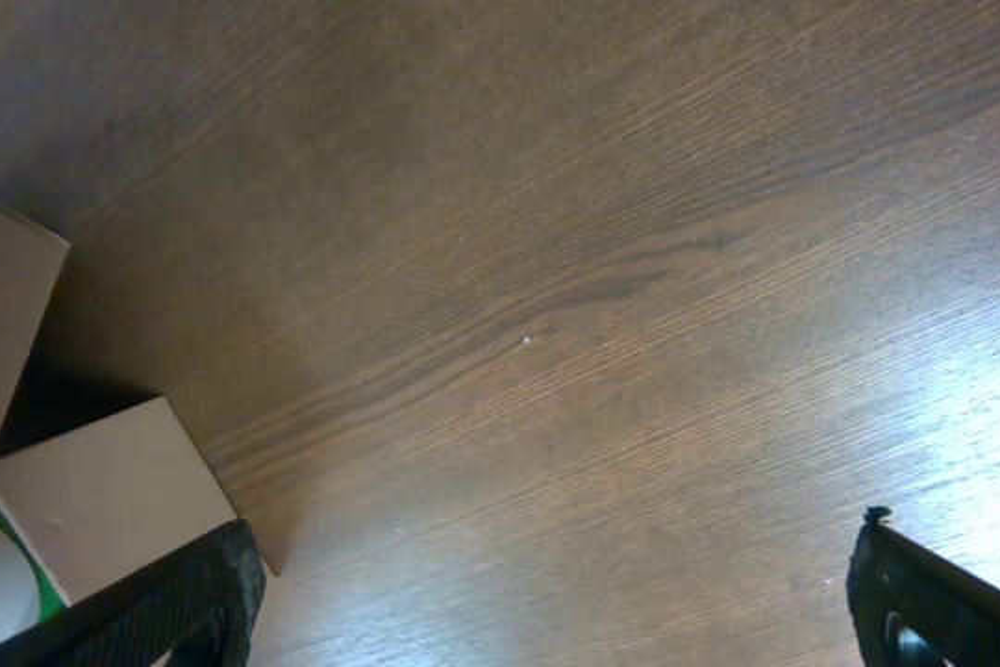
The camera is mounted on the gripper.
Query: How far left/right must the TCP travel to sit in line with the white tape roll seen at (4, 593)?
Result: Left by 0.306 m.
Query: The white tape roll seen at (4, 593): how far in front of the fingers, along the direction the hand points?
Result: 0.165 m.
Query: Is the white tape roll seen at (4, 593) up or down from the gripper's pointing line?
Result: Down.
